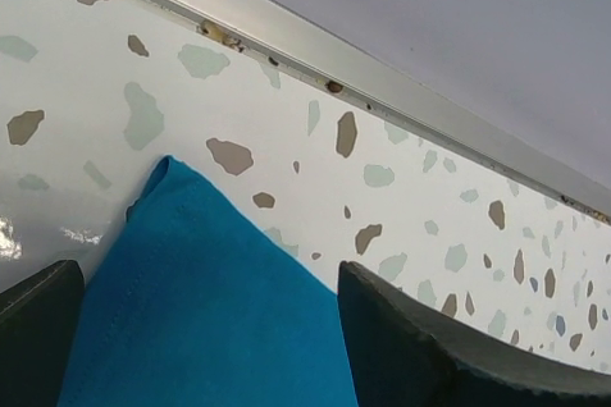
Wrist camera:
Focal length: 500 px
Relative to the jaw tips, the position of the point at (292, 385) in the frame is lower.
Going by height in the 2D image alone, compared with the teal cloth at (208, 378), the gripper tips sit higher.
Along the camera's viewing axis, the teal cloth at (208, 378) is 179mm out.
